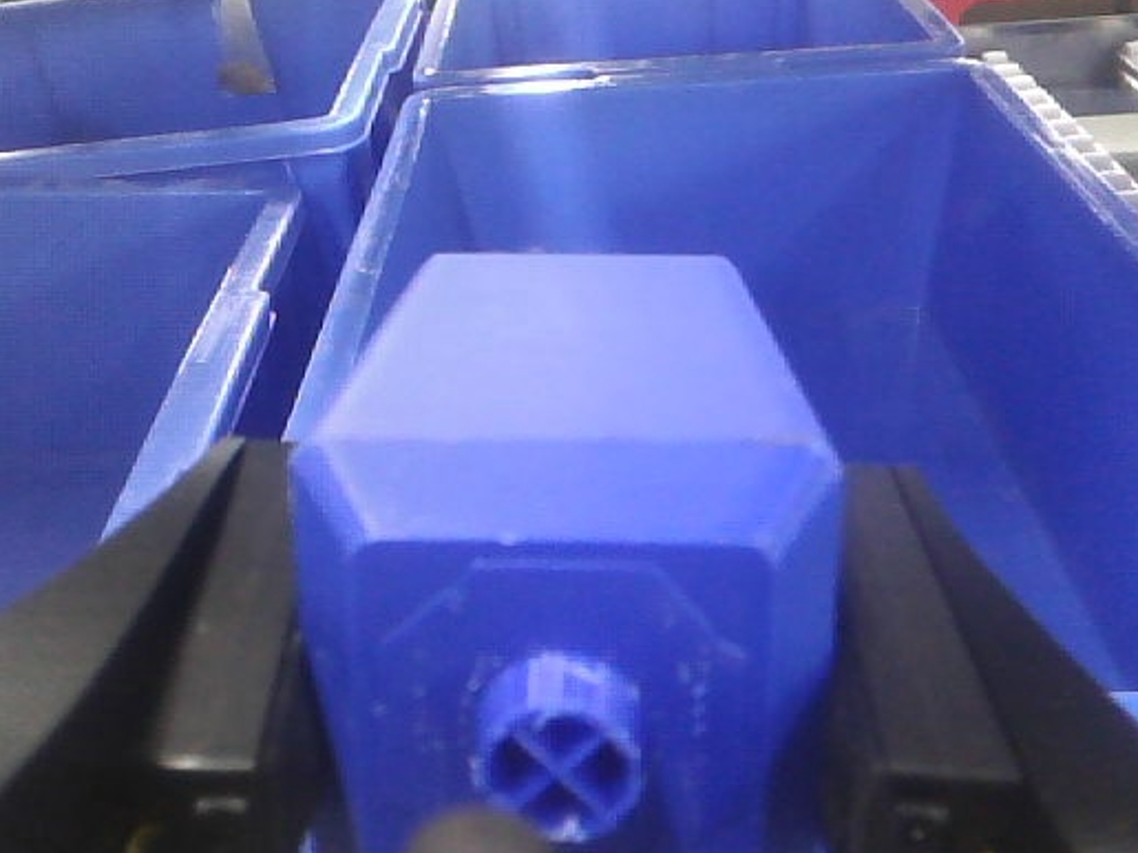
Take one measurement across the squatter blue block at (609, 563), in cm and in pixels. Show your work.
True span: about 3.9 cm
Edge pixels: (300, 561), (835, 566)
Span in the image = sqrt((835 - 300)^2 + (566 - 561)^2) = 535 px
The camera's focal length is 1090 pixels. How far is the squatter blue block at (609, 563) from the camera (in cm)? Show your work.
Depth = focal length * true span / span in the image = 1090 * 3.9 / 535 = 7.9 cm
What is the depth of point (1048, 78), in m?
1.12
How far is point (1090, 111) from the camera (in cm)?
111.2
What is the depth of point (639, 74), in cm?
66.5
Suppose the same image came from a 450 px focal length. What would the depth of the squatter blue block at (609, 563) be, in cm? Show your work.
Depth = focal length * true span / span in the image = 450 * 3.9 / 535 = 3.3 cm
